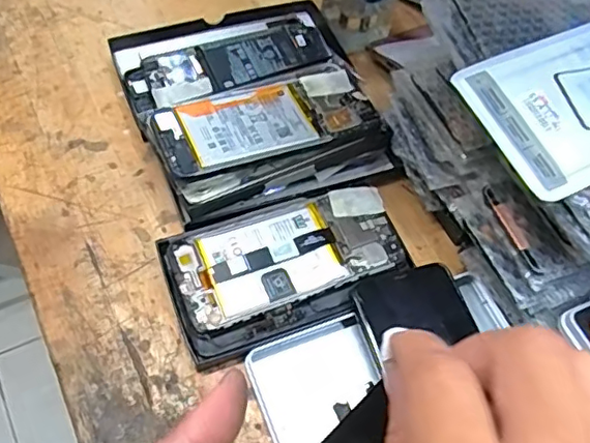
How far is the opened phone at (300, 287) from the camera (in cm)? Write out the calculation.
Opposite edges: (173, 308), (399, 234)
Physical span across the view ~ 17.1 cm
Span in pixels = sqrt((399 - 173)**2 + (308 - 234)**2) = 238 px
Focal length ~ 590 px
Distance = focal length * physical span / span in pixels = 590 * 17.1 / 238 = 42.4 cm
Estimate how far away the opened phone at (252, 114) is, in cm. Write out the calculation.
Opposite edges: (159, 150), (361, 93)
Physical span across the view ~ 16.2 cm
Span in pixels = sqrt((361 - 159)**2 + (150 - 93)**2) = 210 px
Distance = focal length * physical span / span in pixels = 590 * 16.2 / 210 = 45.5 cm
